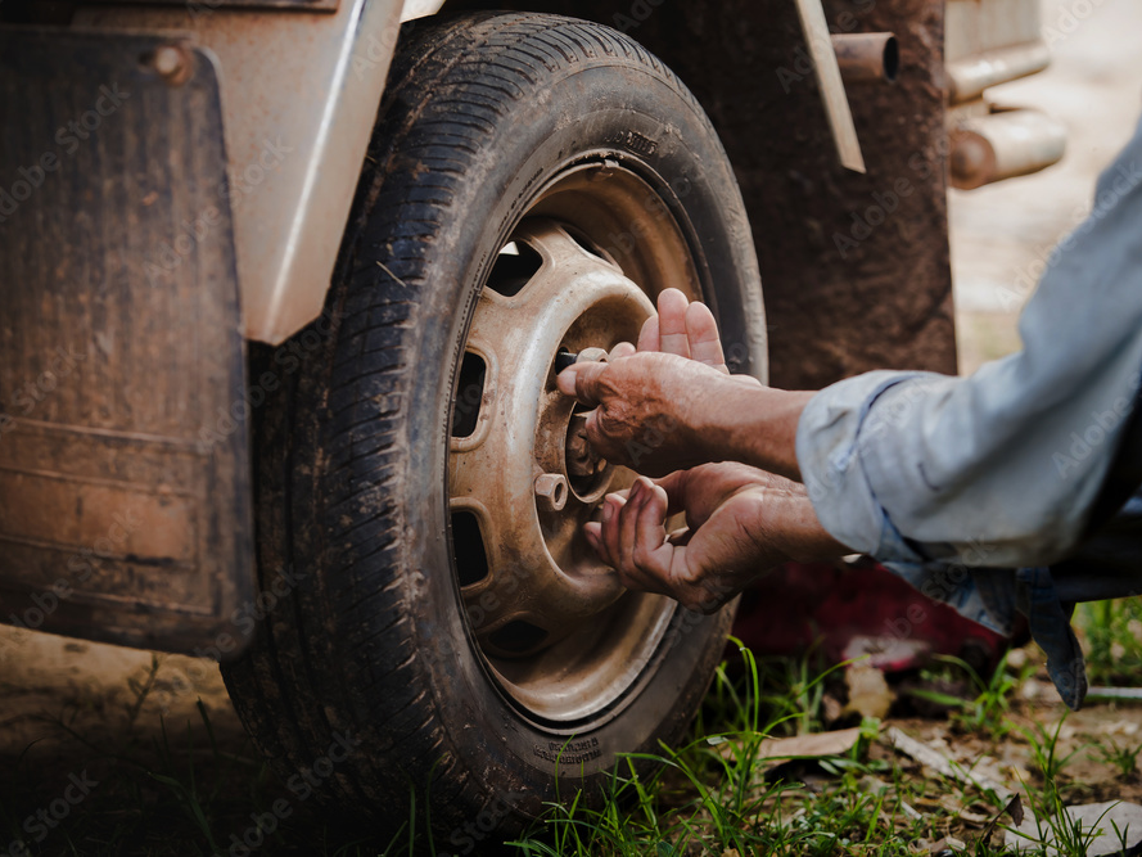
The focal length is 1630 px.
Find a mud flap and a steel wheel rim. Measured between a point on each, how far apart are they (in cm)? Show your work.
Mud flap: at (96, 341), depth ≈ 94.5 cm
Steel wheel rim: at (532, 427), depth ≈ 114.3 cm
Difference across the image ≈ 25.4 cm
Depth difference = 114.3 - 94.5 = 19.8 cm
Distance = √(difference across the image² + depth difference²) = √(25.4² + 19.8²) = 32.2 cm
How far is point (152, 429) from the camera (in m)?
0.942
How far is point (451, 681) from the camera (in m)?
1.073
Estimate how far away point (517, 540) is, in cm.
114.9
